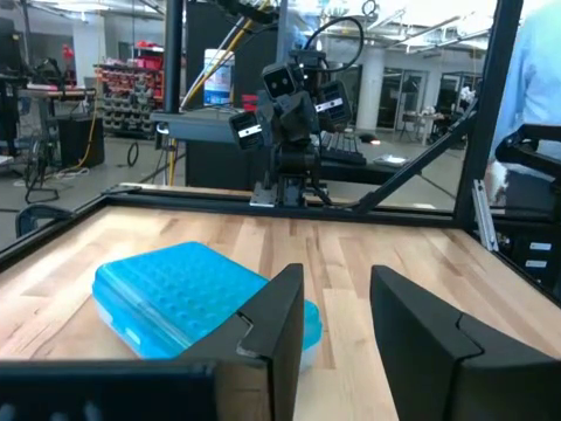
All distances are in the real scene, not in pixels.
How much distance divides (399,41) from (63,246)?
14.597 ft

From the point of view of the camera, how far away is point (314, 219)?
0.83 m

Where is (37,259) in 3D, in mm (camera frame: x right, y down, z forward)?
(-352, 71, 567)

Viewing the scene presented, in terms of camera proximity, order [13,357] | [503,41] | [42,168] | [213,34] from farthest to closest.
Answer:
[42,168]
[213,34]
[503,41]
[13,357]

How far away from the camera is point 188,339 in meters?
0.31

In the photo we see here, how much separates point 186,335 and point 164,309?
46 millimetres

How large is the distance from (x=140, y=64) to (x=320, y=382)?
5418mm

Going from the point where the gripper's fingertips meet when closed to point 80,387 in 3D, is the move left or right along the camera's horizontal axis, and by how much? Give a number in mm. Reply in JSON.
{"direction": "left", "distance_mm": 36}

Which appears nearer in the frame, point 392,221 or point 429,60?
point 392,221

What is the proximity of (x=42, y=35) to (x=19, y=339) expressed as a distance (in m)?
5.45

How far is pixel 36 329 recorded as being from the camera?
416 millimetres

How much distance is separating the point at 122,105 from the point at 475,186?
5.20 m

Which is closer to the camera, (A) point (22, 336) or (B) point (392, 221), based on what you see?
(A) point (22, 336)

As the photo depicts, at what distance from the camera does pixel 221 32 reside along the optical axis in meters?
2.23

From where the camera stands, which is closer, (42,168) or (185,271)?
(185,271)

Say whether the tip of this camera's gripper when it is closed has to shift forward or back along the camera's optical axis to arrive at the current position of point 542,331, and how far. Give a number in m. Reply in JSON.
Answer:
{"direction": "forward", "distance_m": 0.337}

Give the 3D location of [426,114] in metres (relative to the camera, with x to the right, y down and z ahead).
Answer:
(1.683, -1.115, 4.283)

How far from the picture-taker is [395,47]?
4261 millimetres

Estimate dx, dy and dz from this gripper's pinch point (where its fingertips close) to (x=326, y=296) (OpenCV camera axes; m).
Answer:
(0.047, 0.097, 0.407)

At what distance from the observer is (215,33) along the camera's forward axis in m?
2.22

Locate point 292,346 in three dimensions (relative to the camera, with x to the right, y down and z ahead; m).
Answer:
(0.003, 0.029, 0.080)

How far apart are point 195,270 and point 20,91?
478.7cm

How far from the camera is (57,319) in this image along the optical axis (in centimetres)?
43.3

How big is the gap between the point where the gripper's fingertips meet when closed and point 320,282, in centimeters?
45.0

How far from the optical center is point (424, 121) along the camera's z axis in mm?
4302

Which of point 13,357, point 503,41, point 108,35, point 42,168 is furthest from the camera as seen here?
point 108,35

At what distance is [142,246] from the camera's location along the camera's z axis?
633 mm
